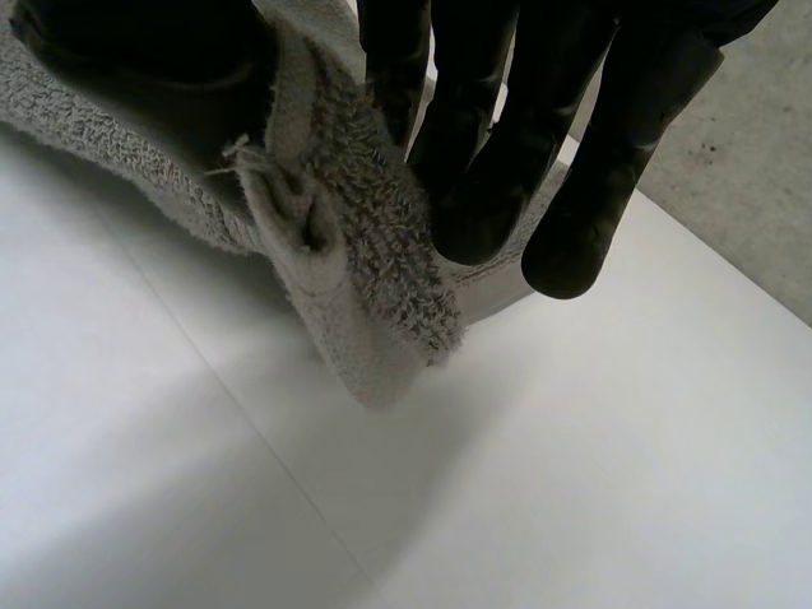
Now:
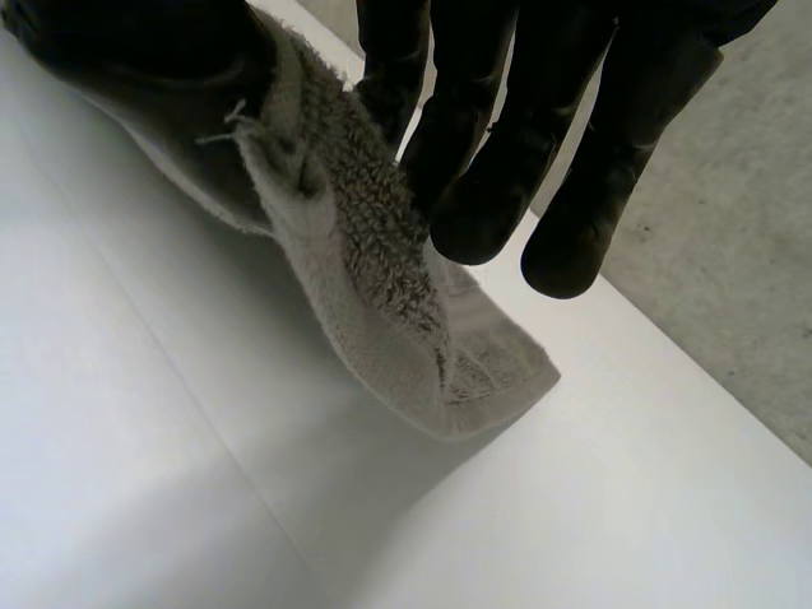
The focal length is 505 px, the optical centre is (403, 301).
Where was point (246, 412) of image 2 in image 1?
[260, 348]
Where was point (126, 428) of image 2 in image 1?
[93, 368]
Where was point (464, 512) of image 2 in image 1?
[551, 473]
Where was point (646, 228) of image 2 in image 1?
[713, 148]
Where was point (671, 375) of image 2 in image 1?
[753, 313]
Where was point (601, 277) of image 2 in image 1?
[659, 209]
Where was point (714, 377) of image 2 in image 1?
[799, 317]
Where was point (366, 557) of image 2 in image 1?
[434, 536]
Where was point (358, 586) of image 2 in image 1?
[427, 577]
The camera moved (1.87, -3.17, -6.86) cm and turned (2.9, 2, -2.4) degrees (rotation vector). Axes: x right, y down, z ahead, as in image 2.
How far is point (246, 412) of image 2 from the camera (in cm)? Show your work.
Match in image 1: (260, 348)
Lens distortion: small
Corrected for the turn = (260, 348) rotated by (-2.9, -2, 2.4) degrees = (237, 368)
Parallax in y = 368 - 412 = -44 px
Pixels from centre = 368 - 301 = 67 px
Depth = (focal length * move down - pixels from centre * move ahead) / parallax = (505 * (-3.17) - 67 * (-6.86)) / (-44) = (-1600.85 - (-459.62)) / (-44) = -1141.23 / (-44) = 25.9 cm
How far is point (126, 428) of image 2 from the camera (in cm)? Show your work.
Match in image 1: (93, 368)
Lens distortion: small
Corrected for the turn = (93, 368) rotated by (-2.9, -2, 2.4) degrees = (63, 382)
Parallax in x = 63 - 126 = -63 px
Pixels from centre = 63 - 403 = -340 px
Depth = (focal length * move right - pixels from centre * move ahead) / parallax = (505 * 1.87 - (-340) * (-6.86)) / (-63) = (944.35 - 2332.4) / (-63) = -1388.05 / (-63) = 22.0 cm
